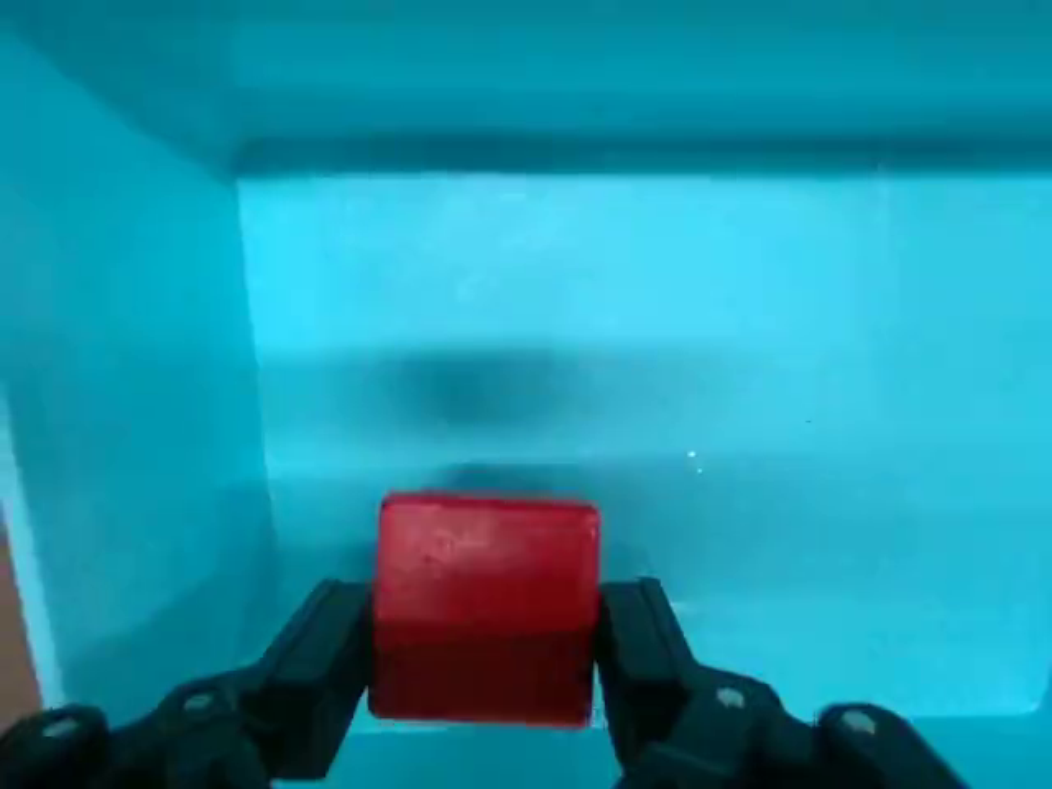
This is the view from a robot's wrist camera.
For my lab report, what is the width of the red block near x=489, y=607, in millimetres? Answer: 45 millimetres
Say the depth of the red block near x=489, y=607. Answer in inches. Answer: 4.9 inches
